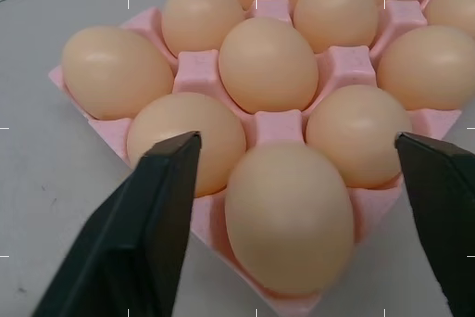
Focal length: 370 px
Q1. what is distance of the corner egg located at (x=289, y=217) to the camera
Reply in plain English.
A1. The corner egg located at (x=289, y=217) has a depth from the camera of 96 millimeters.

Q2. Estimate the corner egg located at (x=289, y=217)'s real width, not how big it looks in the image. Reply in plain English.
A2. The real-world width of the corner egg located at (x=289, y=217) is close to 37 millimeters.

